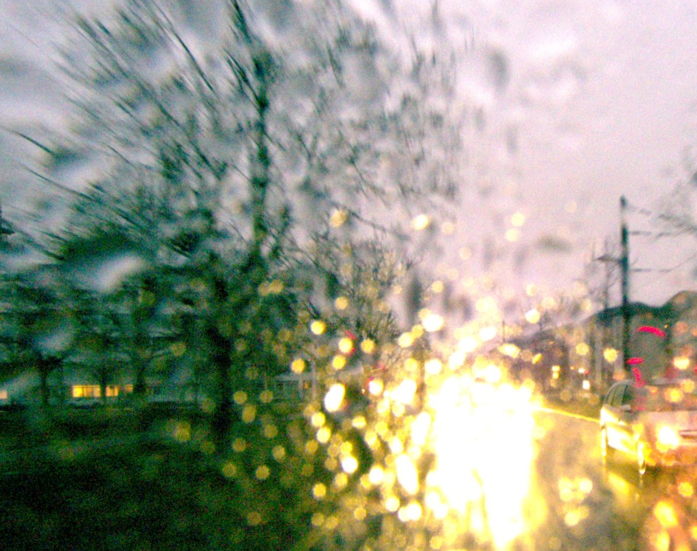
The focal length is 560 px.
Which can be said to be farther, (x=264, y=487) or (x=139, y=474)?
(x=139, y=474)

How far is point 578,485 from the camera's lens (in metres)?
8.00

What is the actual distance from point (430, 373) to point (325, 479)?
120ft

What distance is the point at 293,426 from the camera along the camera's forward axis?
24.3 meters

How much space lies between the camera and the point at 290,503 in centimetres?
779

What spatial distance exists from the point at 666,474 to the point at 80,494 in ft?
31.6

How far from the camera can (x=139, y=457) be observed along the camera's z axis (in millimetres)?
14893

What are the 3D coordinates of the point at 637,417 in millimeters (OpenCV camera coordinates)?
(5063, 2378, 8698)

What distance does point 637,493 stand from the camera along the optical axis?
313 inches

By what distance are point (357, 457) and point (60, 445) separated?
11091 mm

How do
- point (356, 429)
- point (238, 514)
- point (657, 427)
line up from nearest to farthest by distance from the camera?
1. point (238, 514)
2. point (657, 427)
3. point (356, 429)

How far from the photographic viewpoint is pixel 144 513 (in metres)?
7.87

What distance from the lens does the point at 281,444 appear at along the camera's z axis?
16.6 m

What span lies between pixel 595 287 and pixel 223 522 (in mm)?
20538

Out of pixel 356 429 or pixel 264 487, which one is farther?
pixel 356 429

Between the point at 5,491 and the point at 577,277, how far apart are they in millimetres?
21552

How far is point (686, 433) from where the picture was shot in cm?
799

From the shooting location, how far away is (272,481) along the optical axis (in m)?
9.98

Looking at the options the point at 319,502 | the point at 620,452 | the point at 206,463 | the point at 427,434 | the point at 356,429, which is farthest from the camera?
the point at 356,429

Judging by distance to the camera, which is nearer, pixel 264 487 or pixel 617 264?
pixel 264 487

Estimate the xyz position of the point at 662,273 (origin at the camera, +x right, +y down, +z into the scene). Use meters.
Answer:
(11.72, -0.36, 19.18)

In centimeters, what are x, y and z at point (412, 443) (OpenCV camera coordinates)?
(183, 465, 1526)

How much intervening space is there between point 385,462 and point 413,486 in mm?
2303
